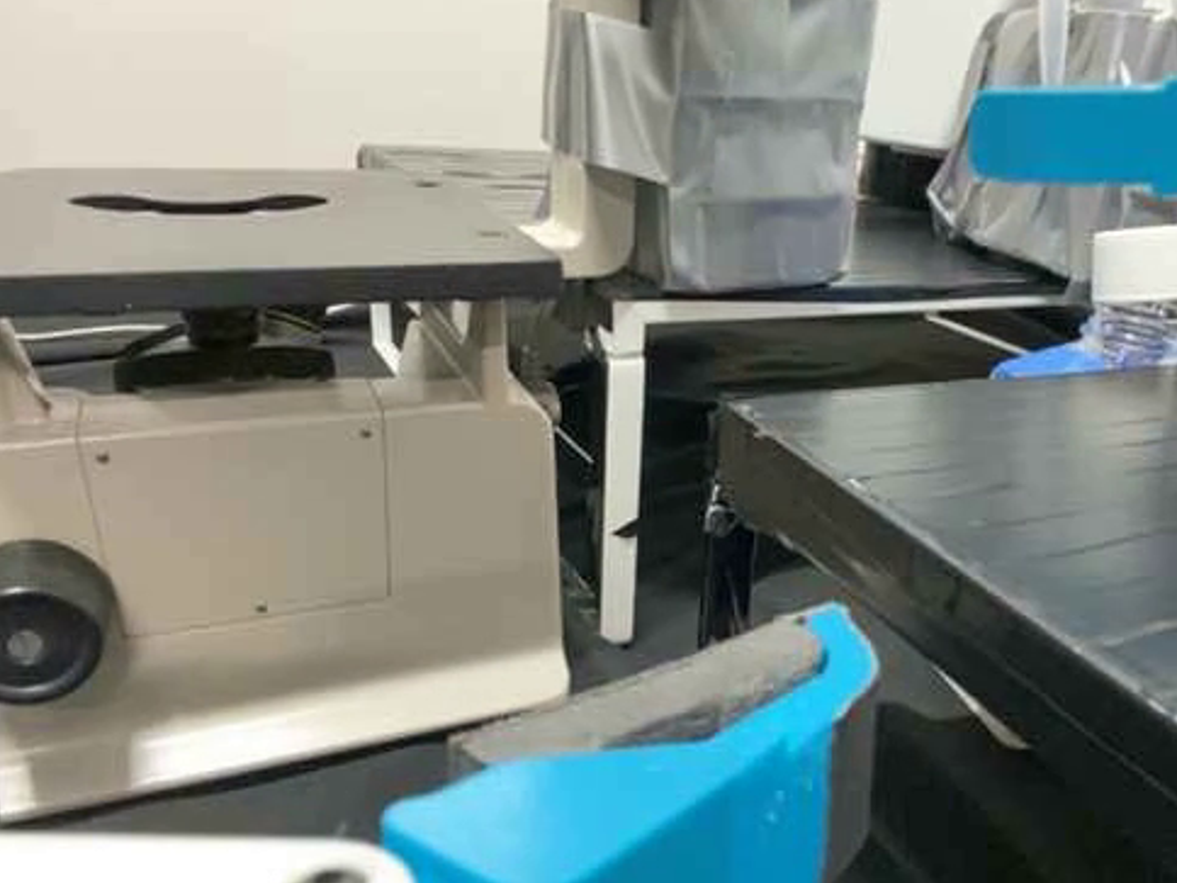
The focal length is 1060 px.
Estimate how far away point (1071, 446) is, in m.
0.289
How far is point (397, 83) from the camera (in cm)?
93.4
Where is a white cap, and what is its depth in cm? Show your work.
Location: (1144, 261)
Opposite edges: (1148, 227), (1153, 297)
Size in pixels = √((1153 − 1148)² + (297 − 227)²) = 70 px
Physical size ≈ 2.5 cm
Distance from the camera = focal length × physical size ÷ size in pixels = 1060 × 2.5 ÷ 70 = 37.9 cm
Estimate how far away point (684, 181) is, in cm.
39.3
